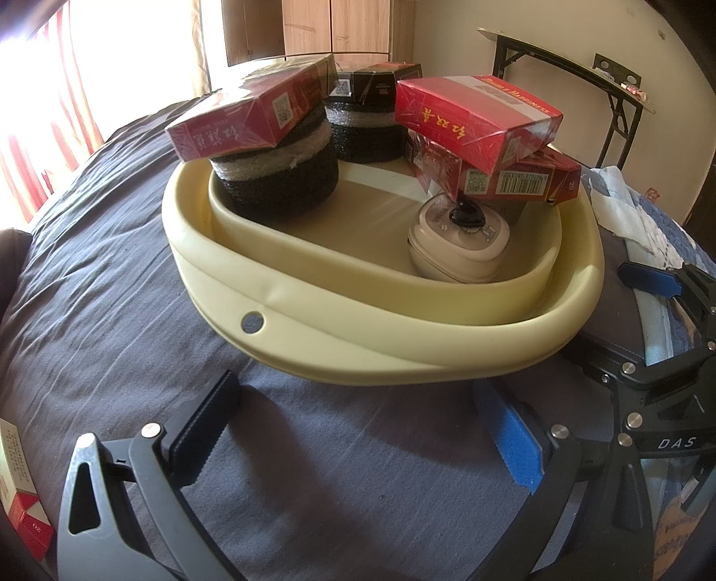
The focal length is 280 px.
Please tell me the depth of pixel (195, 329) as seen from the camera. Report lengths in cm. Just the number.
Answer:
12.6
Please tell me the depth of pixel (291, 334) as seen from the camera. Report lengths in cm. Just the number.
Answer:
6.8
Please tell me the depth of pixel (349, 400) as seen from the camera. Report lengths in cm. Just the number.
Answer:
10.6
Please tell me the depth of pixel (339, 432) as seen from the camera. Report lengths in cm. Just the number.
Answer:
9.9
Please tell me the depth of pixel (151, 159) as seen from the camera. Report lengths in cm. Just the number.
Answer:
25.3
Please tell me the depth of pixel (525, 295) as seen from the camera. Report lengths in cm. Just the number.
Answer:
8.4
